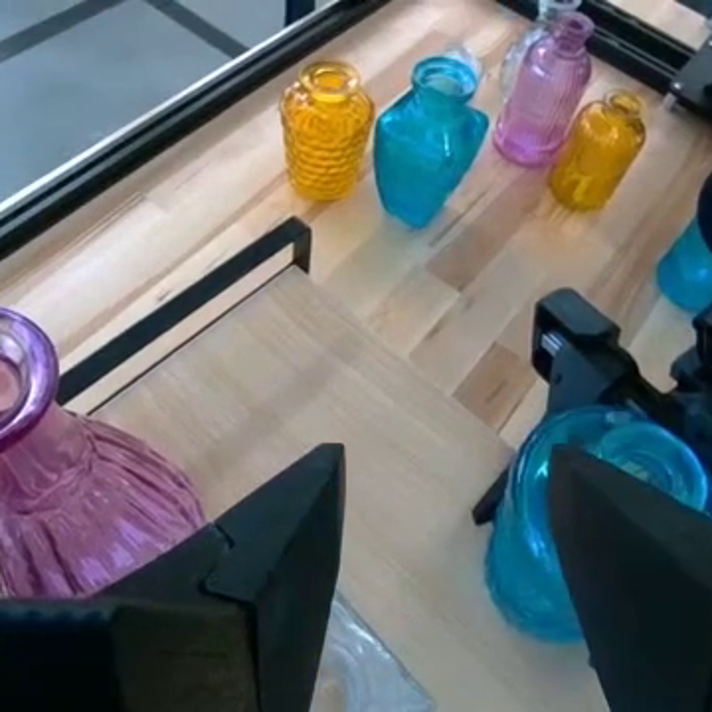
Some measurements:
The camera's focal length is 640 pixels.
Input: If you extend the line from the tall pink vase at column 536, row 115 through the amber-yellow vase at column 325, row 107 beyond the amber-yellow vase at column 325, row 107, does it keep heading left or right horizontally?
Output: left
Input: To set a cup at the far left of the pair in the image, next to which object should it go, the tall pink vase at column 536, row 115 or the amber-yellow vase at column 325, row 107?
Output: the amber-yellow vase
